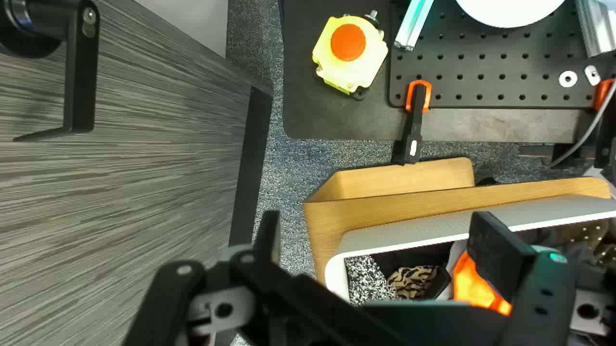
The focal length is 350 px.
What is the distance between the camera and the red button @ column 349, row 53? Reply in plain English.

Looks like 455 millimetres.

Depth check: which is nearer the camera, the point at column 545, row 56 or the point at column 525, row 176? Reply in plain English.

the point at column 545, row 56

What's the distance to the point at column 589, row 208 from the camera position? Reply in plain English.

404 millimetres.

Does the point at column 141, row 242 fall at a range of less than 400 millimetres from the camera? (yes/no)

No

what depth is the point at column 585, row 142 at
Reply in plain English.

Roughly 462 millimetres.

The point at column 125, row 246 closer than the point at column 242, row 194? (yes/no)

Yes

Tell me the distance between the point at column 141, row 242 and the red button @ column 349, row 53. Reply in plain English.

Looks like 445 millimetres.

